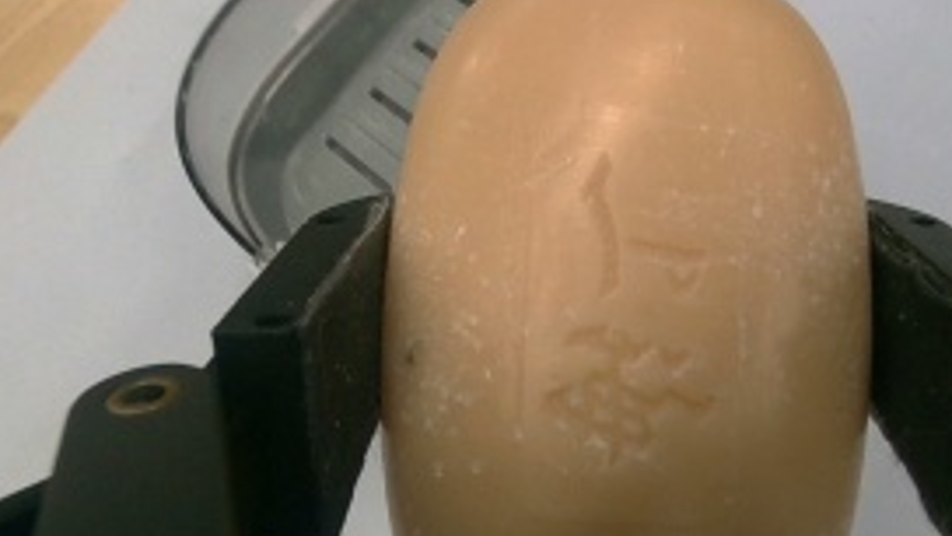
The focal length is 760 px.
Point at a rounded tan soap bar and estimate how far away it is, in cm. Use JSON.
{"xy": [628, 278], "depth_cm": 8.1}
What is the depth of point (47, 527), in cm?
5.7
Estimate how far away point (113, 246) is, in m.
0.215
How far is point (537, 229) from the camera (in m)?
0.083
